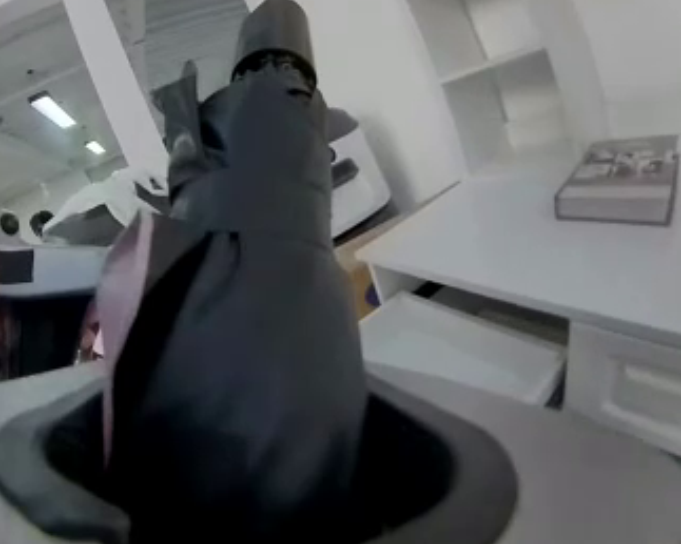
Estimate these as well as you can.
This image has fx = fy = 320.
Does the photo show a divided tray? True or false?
False.

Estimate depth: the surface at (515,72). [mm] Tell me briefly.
Approximately 749 millimetres.

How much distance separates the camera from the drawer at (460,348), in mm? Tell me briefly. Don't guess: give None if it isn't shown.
It's about 602 millimetres away.

